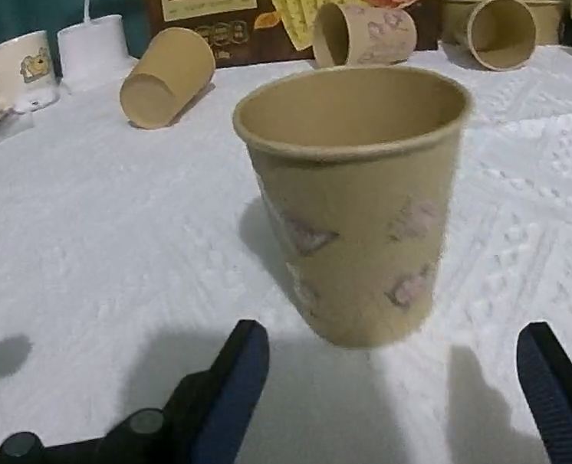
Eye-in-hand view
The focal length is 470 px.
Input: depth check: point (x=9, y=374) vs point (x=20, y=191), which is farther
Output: point (x=20, y=191)
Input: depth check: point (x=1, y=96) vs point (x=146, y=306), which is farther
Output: point (x=1, y=96)
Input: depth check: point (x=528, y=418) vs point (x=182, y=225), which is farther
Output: point (x=182, y=225)
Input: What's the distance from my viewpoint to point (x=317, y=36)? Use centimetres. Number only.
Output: 44.0
